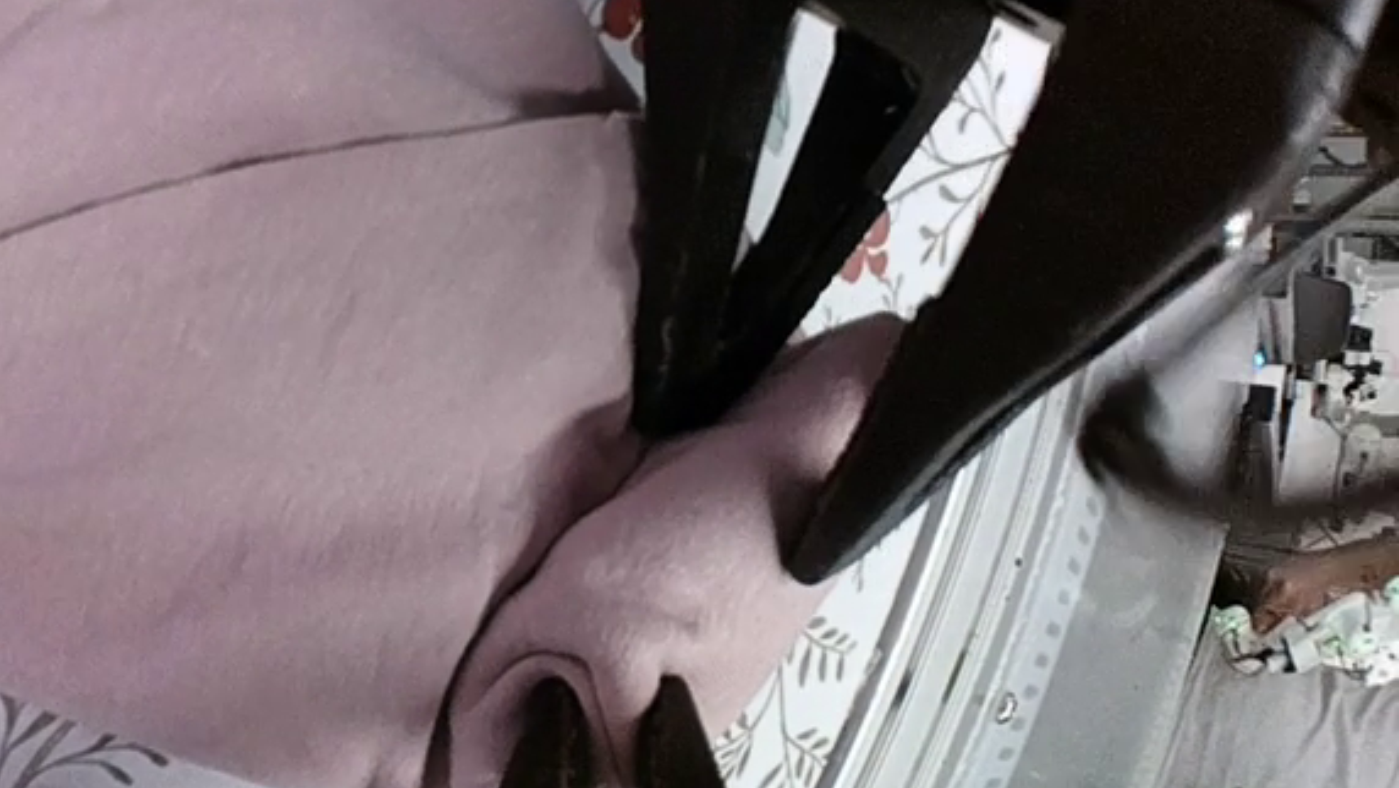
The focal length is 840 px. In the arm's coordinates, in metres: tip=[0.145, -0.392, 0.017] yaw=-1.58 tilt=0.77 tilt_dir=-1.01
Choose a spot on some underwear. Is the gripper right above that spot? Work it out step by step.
Underwear: pixel (199, 277)
Going straight down, the gripper lands at: (566, 682)
Error right in the image ≈ -0.042 m
Error up in the image ≈ 0.055 m
Image right, in the arm's axes = (cos(yaw), sin(yaw)) = (cos(-1.58), sin(-1.58)) = (-0.009, -1.000)
Image up, in the arm's axes = (-sin(yaw), cos(yaw)) = (1.000, -0.009)
Move = error right · image right + error up · image up = -0.042 · (-0.009, -1.000) + 0.055 · (1.000, -0.009) = (0.055, 0.042) m
Target = tip + move = (0.145, -0.392) + (0.055, 0.042) = (0.200, -0.350) m
Length of the move = √(0.055² + 0.042²) = 0.069 m
Lined up (within 0.02 m)? 0.069 ≥ 0.02, so no
